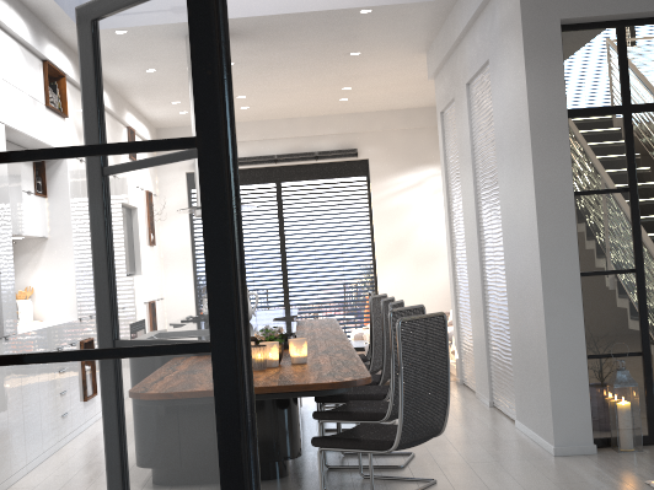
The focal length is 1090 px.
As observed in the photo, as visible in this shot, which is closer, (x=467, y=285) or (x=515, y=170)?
(x=515, y=170)

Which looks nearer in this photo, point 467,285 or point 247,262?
point 467,285

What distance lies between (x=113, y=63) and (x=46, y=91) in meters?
0.19

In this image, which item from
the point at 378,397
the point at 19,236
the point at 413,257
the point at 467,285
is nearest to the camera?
the point at 19,236

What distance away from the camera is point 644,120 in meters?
11.5

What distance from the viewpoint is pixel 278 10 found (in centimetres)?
891

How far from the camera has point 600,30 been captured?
7150mm

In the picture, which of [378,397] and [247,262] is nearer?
[378,397]

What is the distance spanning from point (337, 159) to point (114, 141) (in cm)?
1263

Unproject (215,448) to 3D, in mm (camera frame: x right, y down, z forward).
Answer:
(-277, 508, 2699)

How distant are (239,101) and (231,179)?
425 inches

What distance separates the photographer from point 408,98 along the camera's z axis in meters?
14.3

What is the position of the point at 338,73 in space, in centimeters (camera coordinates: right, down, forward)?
(12, -188, 1195)

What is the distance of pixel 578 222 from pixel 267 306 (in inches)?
343

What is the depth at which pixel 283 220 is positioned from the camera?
1539cm

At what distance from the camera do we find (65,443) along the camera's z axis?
269 cm

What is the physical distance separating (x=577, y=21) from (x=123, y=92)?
16.2 ft

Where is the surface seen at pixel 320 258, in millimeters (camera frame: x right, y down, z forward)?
(-104, 191, 15467)

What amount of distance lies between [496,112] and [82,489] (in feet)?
19.2

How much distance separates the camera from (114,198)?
2705 millimetres

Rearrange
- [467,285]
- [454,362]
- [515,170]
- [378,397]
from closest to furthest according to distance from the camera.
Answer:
1. [378,397]
2. [515,170]
3. [467,285]
4. [454,362]

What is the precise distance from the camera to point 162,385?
2.70m

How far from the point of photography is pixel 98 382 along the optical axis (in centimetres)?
270
